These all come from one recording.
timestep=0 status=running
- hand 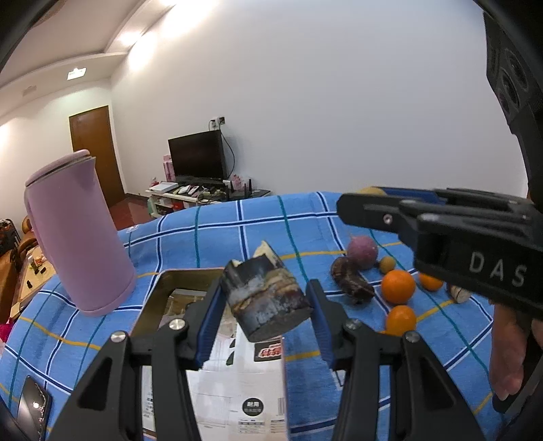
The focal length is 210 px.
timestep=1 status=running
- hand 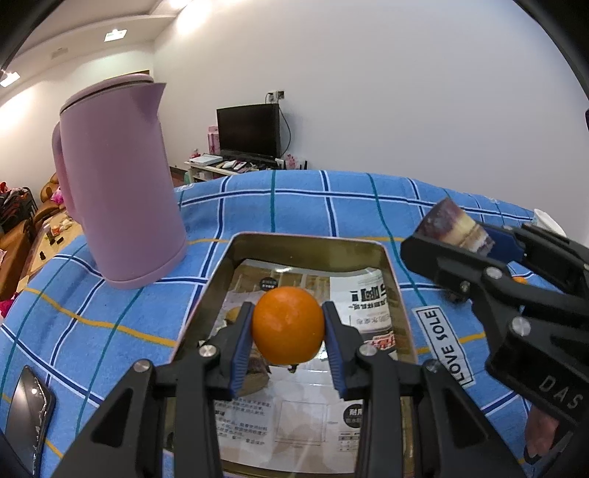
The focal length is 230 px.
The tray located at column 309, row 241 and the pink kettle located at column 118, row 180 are 200 mm apart.
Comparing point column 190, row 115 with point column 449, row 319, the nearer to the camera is point column 449, row 319.
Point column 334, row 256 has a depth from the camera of 226 mm.
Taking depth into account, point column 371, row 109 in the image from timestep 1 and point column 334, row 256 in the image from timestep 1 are 1337 mm apart.
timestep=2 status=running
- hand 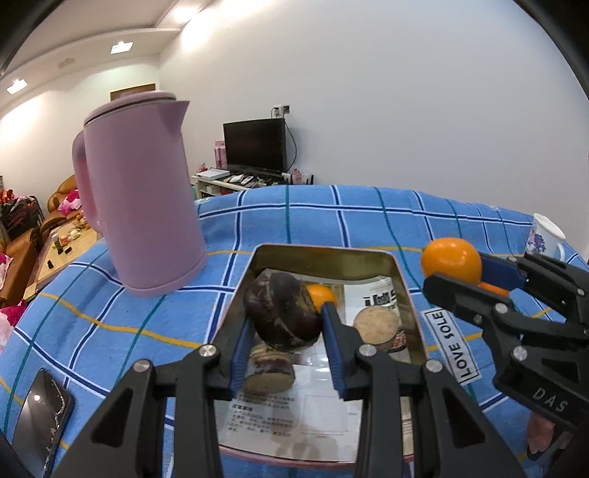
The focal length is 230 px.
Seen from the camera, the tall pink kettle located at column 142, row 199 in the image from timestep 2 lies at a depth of 189 mm.
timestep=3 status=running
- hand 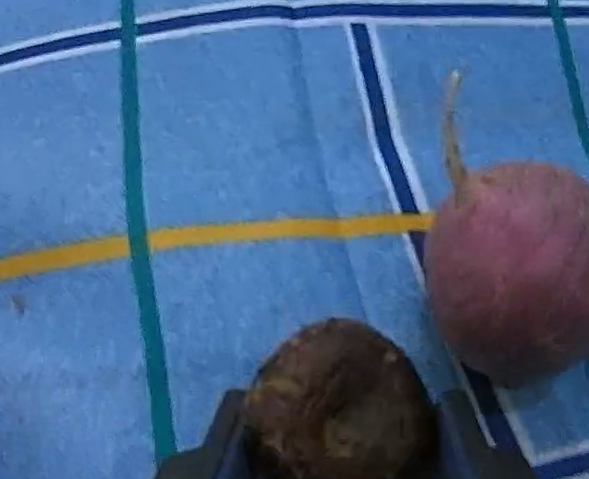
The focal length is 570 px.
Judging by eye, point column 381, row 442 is 99 mm from the camera.
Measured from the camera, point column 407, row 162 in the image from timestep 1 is 1143 mm away.
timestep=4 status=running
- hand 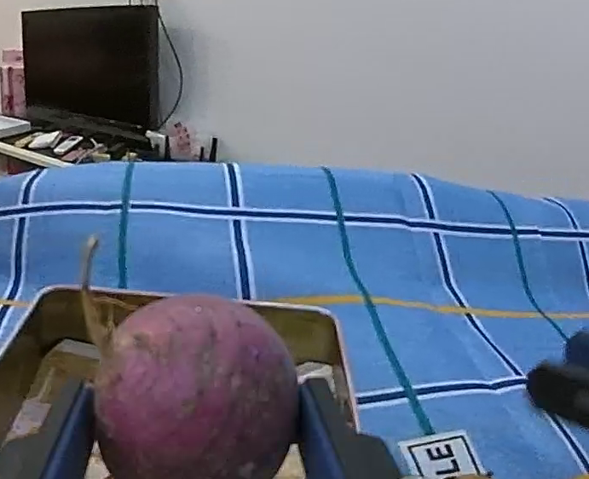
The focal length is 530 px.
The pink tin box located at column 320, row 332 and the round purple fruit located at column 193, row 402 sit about 169 mm from each other.
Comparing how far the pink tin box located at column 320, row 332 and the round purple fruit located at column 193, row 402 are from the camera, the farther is the pink tin box.
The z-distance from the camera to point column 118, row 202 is 354 mm.
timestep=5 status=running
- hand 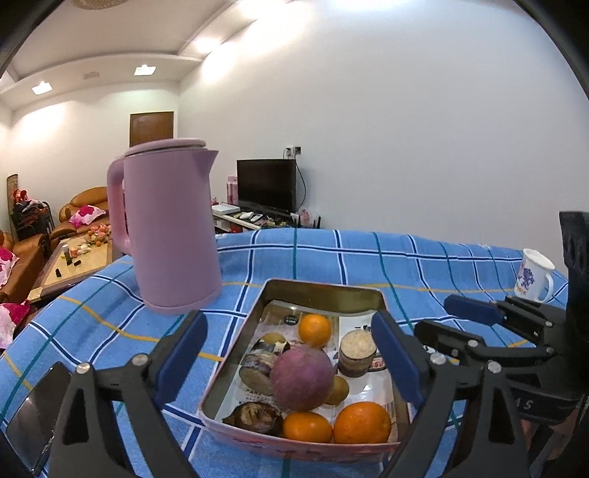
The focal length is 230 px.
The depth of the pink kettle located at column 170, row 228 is 244 mm.
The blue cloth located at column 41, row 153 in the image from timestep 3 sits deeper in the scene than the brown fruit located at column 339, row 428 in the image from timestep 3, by 61 mm.
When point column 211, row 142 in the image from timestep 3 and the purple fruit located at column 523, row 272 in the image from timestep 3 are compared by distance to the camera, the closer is the purple fruit located at column 523, row 272 in the image from timestep 3.
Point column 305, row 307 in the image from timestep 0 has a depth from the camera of 91 mm.
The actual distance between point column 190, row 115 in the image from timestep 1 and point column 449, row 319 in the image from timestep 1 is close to 3135 mm.
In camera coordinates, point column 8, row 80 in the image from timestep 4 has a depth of 2058 mm.
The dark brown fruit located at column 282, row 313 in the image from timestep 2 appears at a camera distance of 95 mm.
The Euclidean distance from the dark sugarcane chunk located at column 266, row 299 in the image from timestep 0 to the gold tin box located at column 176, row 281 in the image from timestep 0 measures 208 mm.
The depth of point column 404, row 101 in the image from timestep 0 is 838 mm.
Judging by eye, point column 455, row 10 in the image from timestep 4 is 1258 mm from the camera.
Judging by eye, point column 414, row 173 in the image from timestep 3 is 168 mm from the camera.
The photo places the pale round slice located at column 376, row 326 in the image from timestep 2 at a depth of 157 mm.
